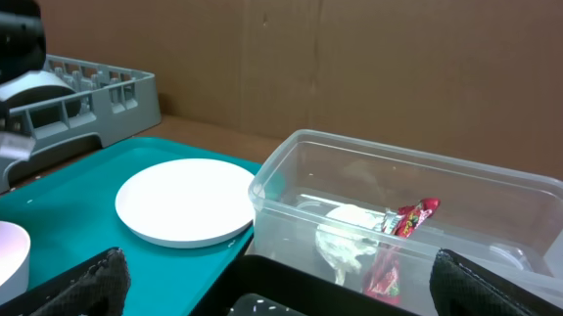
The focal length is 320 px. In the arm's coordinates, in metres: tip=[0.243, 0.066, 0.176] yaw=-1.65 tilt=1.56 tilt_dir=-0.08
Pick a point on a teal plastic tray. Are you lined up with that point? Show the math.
Teal plastic tray: pixel (62, 207)
Spot straight below the gripper: below the image
Offset right in the image ≈ -0.262 m
Offset up in the image ≈ 0.256 m
Image right, in the arm's axes = (cos(yaw), sin(yaw)) = (cos(-1.65), sin(-1.65)) = (-0.079, -0.997)
Image up, in the arm's axes = (-sin(yaw), cos(yaw)) = (0.997, -0.079)
Move = offset right × image right + offset up × image up = -0.262 × (-0.079, -0.997) + 0.256 × (0.997, -0.079) = (0.276, 0.241) m
Goal = tip + move = (0.243, 0.066) + (0.276, 0.241) = (0.519, 0.307) m
Distance to move = √(0.276² + 0.241²) = 0.366 m
Lined up (within 0.02 m)? 0.366 ≥ 0.02, so no
